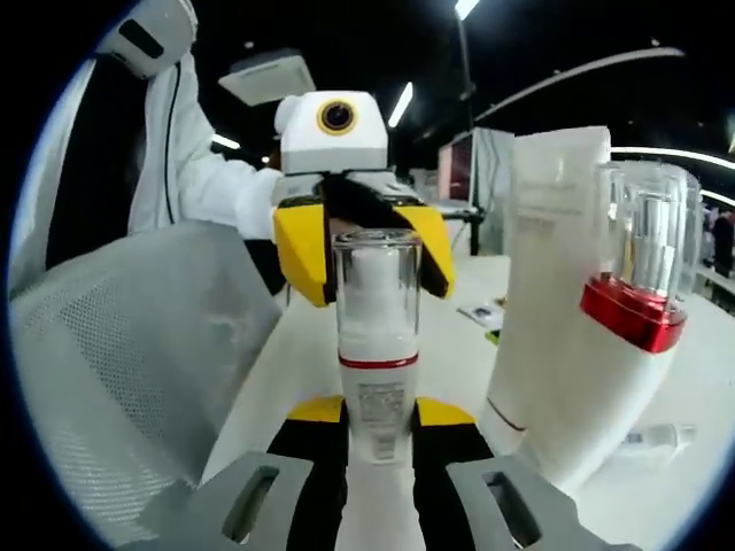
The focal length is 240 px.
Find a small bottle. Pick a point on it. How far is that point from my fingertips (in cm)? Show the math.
Where the fingertips would meet: at (403, 385), depth ≈ 12.8 cm
Small bottle: at (376, 261), depth ≈ 7.3 cm
Forward = object depth - fingertip depth = 7.3 - 12.8 = -5.5 cm
Right of the fingertips ≈ -1.3 cm
Down from the fingertips ≈ -6.3 cm
Distance = sqrt(forward^2 + right^2 + down^2) = sqrt((-5.5)^2 + (-1.3)^2 + (-6.3)^2) = 8.5 cm
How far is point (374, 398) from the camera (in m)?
0.082
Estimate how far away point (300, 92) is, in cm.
205.2
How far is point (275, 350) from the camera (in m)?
0.254
